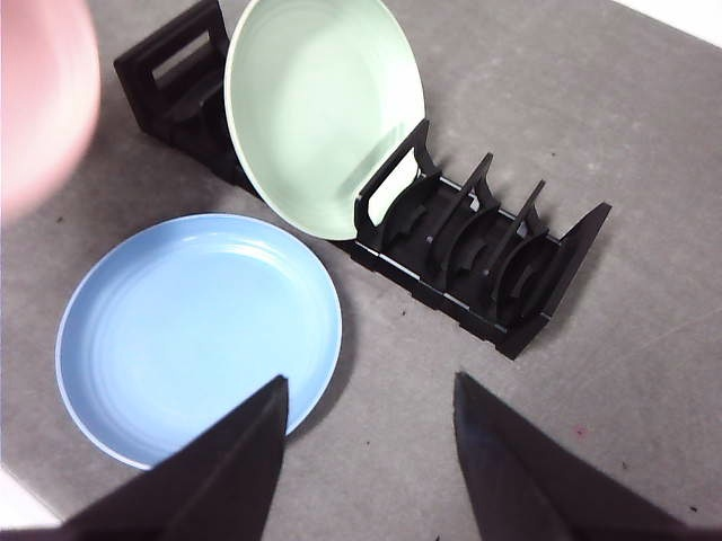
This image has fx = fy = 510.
1. How much more must the gripper move forward for its fingers to be level with the black rack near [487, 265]?
(A) 5.2 cm (B) 8.6 cm (C) 22.8 cm (D) 14.0 cm
(C)
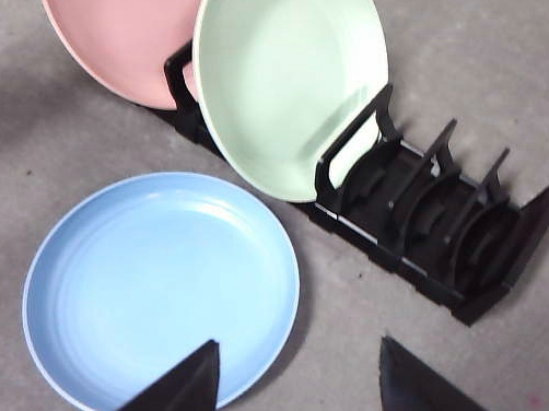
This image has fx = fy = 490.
2. How much more must the gripper move forward for its fingers to be level with the pink plate near [120, 24]?
(A) 10.7 cm (B) 36.4 cm (C) 19.8 cm
(B)
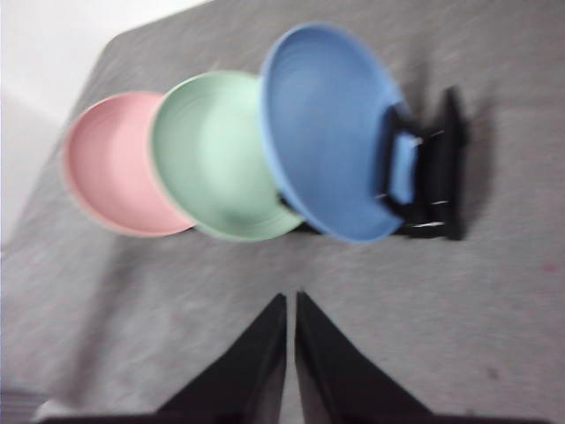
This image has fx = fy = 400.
3. How much more must the gripper move forward for its fingers to be level with the blue plate near [328, 93]?
(A) 49.4 cm (B) 28.5 cm
(B)
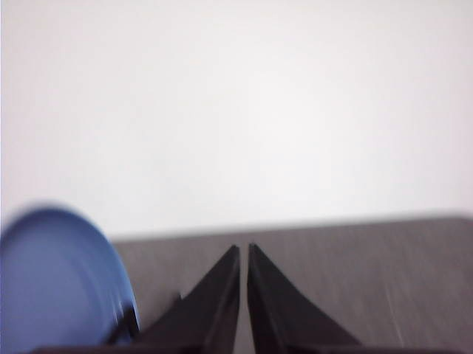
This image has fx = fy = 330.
4. How much more must the gripper move forward for its fingers to be level with the blue plate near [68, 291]?
(A) 17.5 cm (B) 27.9 cm (C) 44.5 cm
(A)
